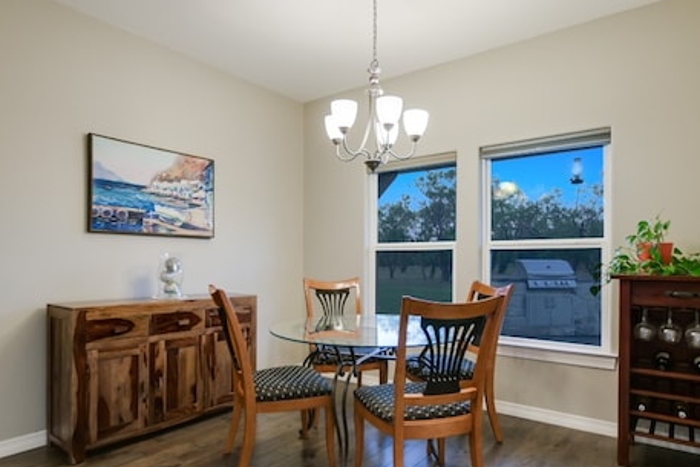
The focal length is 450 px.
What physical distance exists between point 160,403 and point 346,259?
6.71ft

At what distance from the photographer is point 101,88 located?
3.11 m

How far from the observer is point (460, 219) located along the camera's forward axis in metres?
3.60

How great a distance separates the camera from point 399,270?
4.06 metres

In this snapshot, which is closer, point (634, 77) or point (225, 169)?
point (634, 77)

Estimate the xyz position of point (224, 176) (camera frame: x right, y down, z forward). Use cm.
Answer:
(-107, -48, 388)

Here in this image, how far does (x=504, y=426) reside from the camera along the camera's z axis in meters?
3.03

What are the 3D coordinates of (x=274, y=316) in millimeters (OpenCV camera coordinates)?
(-719, 803, 4283)

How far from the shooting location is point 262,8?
9.72 feet

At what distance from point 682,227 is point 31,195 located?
3.94 meters

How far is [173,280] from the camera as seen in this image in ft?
10.4

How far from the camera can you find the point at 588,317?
3080 millimetres

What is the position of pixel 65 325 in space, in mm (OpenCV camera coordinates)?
(-1627, 531, 2557)

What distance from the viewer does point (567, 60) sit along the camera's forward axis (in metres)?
3.16

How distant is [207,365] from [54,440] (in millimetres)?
958

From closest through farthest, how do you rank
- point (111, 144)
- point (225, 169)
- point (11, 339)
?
point (11, 339) → point (111, 144) → point (225, 169)

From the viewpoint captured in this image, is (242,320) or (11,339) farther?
(242,320)

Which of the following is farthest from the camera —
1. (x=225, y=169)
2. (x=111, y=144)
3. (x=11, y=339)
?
(x=225, y=169)

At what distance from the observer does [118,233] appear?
3.14m

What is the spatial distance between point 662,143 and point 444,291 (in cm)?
182

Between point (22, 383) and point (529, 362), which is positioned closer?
point (22, 383)

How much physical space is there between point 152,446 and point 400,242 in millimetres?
2477

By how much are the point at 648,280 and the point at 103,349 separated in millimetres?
3081
